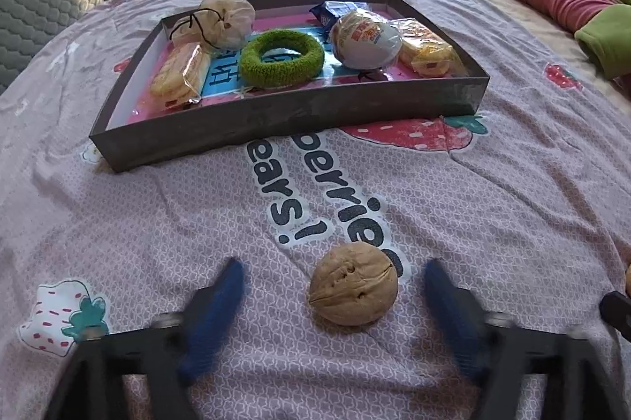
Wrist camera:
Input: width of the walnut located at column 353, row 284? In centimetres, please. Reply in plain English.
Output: A gripper closing on the walnut located at column 353, row 284 needs an opening of about 3.3 centimetres.
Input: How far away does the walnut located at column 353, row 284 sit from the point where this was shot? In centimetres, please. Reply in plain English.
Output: Looking through the camera, the walnut located at column 353, row 284 is about 10.0 centimetres away.
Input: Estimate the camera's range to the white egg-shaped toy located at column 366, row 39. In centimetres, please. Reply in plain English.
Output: The range from the camera to the white egg-shaped toy located at column 366, row 39 is 19.8 centimetres.
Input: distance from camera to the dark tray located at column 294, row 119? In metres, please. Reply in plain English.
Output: From the lens, the dark tray located at column 294, row 119 is about 0.181 metres away.
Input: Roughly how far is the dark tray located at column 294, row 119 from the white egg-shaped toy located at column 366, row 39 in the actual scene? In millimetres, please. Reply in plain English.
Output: The vector from the dark tray located at column 294, row 119 to the white egg-shaped toy located at column 366, row 39 has a length of 85 millimetres.
